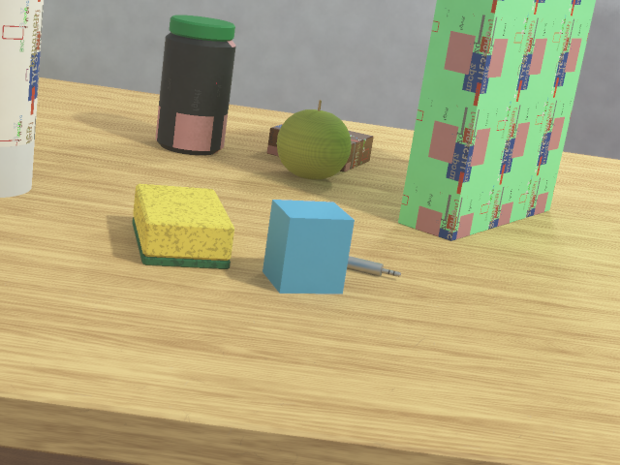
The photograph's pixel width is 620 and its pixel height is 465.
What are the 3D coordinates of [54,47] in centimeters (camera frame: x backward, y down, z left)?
(-415.3, -74.4, 103.0)

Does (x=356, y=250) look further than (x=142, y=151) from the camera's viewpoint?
No

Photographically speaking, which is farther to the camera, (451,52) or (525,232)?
(525,232)

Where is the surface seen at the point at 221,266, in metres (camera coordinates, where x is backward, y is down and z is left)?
(-0.700, 0.023, 0.060)

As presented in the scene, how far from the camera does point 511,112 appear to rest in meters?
0.860

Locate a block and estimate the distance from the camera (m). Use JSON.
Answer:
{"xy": [307, 247], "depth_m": 0.669}

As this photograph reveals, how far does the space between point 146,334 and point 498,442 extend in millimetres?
203

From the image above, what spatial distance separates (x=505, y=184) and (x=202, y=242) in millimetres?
317

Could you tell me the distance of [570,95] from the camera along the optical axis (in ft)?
3.103

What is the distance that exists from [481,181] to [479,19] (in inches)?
5.34

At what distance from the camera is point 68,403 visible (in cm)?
49.4

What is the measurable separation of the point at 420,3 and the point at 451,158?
312.1cm

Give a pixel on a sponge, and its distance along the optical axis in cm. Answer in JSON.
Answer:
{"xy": [181, 227], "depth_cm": 68.4}

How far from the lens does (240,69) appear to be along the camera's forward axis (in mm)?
4031

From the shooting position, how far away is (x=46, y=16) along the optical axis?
4.126 meters

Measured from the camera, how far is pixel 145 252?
68.4 centimetres

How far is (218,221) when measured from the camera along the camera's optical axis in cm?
69.9

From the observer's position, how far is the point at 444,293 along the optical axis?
719 millimetres

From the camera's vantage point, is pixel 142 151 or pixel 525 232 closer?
pixel 525 232
